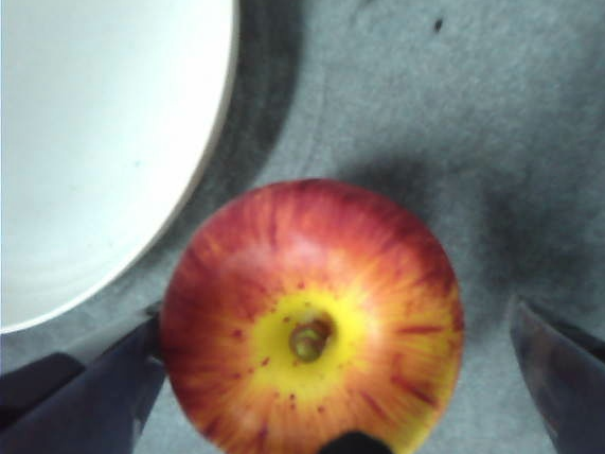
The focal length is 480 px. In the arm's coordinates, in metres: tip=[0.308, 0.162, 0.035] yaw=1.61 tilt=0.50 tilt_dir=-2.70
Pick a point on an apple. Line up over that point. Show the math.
Apple: pixel (313, 326)
Spot straight below the gripper: (347, 309)
Offset right in the image ≈ 0.000 m
Offset up in the image ≈ 0.000 m
Image right, in the arm's axes = (cos(yaw), sin(yaw)) = (cos(1.61), sin(1.61)) = (-0.039, 0.999)
Image up, in the arm's axes = (-sin(yaw), cos(yaw)) = (-0.999, -0.039)
Move = offset right × image right + offset up × image up = 0.000 × (-0.039, 0.999) + 0.000 × (-0.999, -0.039) = (0.000, 0.000) m
Goal = tip + move = (0.308, 0.162) + (0.000, 0.000) = (0.308, 0.162) m
Length of the move = √(0.000² + 0.000²) = 0.000 m
Lined up before the move (within 0.02 m)? 0.000 < 0.02, so yes
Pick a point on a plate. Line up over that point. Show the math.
Plate: pixel (96, 123)
Spot straight below the gripper: (347, 309)
Offset right in the image ≈ -0.101 m
Offset up in the image ≈ 0.064 m
Image right, in the arm's axes = (cos(yaw), sin(yaw)) = (cos(1.61), sin(1.61)) = (-0.039, 0.999)
Image up, in the arm's axes = (-sin(yaw), cos(yaw)) = (-0.999, -0.039)
Move = offset right × image right + offset up × image up = -0.101 × (-0.039, 0.999) + 0.064 × (-0.999, -0.039) = (-0.060, -0.103) m
Goal = tip + move = (0.308, 0.162) + (-0.060, -0.103) = (0.248, 0.059) m
Length of the move = √((-0.060)² + (-0.103)²) = 0.119 m
Lined up before the move (within 0.02 m)? 0.119 ≥ 0.02, so no
